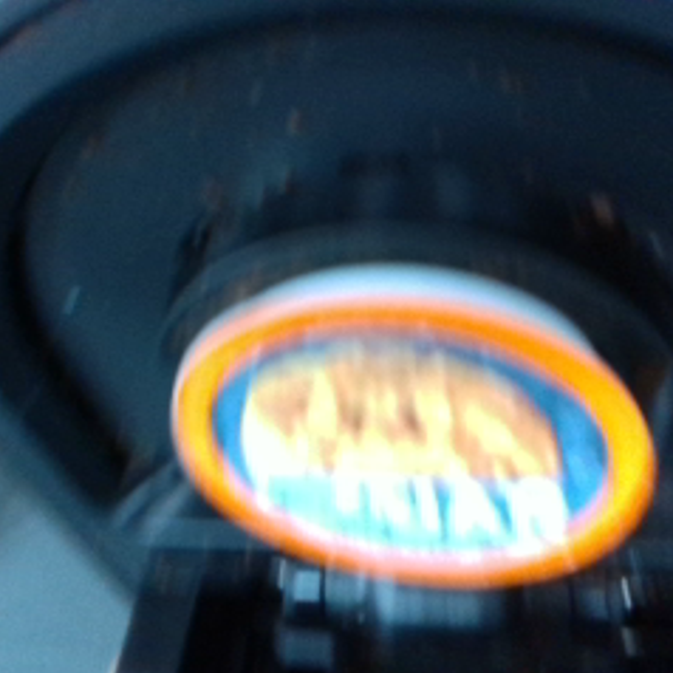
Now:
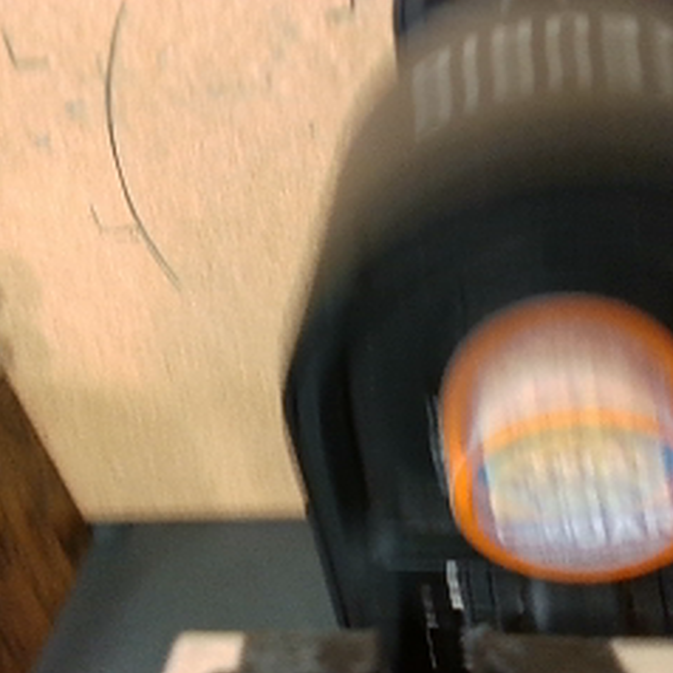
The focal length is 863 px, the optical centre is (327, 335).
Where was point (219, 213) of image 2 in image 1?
hidden
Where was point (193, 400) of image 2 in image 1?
hidden
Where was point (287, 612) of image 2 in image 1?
hidden
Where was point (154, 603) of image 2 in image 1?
hidden
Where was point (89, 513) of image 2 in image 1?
hidden
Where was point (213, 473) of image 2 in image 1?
hidden
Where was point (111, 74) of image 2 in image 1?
out of view
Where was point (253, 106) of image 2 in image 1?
out of view
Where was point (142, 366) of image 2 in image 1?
hidden
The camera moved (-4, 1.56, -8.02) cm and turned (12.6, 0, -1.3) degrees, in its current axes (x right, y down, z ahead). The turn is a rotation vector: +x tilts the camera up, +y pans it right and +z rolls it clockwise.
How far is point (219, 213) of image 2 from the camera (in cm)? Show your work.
In image 1: hidden, so can't triangulate
Depth ≈ 48.2 cm
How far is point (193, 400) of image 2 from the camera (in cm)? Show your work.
In image 1: hidden, so can't triangulate
Depth ≈ 57.0 cm
